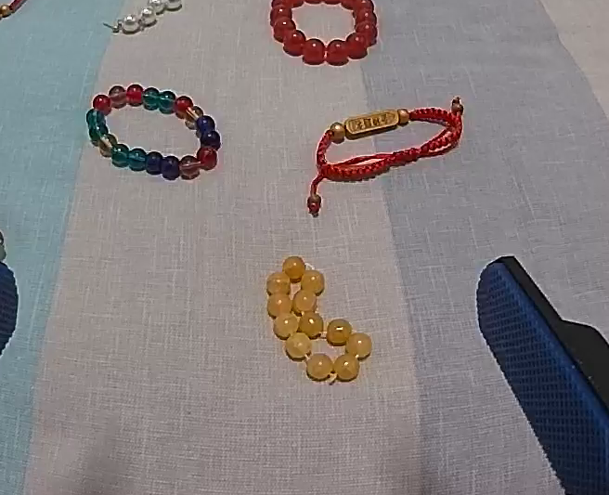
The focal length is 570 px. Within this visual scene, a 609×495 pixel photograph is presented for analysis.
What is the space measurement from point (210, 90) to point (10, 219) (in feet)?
0.41

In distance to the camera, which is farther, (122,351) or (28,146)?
(28,146)

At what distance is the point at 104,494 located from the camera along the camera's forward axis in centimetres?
18.8

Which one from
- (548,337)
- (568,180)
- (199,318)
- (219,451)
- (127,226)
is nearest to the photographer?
(548,337)

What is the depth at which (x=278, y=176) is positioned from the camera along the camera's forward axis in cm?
27.0

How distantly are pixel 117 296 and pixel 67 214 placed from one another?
0.168ft

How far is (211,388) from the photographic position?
0.21 meters

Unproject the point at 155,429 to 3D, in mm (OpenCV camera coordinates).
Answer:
(-54, 71, 204)

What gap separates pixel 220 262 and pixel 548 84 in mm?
224

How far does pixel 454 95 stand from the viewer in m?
0.31

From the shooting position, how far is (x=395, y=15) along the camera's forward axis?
0.35 metres

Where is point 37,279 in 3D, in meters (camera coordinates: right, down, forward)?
(-0.115, 0.018, 0.232)

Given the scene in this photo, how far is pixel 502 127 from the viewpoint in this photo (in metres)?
0.30

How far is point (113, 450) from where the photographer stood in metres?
0.20

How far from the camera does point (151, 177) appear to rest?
0.27m

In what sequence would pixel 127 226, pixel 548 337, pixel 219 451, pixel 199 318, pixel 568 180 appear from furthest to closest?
pixel 568 180 → pixel 127 226 → pixel 199 318 → pixel 219 451 → pixel 548 337

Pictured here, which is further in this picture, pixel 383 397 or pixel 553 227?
pixel 553 227

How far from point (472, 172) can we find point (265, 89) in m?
0.12

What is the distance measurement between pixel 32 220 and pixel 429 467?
0.20 metres

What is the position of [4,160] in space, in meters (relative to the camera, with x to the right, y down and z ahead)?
(-0.154, -0.039, 0.263)

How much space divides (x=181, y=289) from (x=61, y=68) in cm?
16.2

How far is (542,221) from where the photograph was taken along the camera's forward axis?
0.26 meters

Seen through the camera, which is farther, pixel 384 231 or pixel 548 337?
pixel 384 231
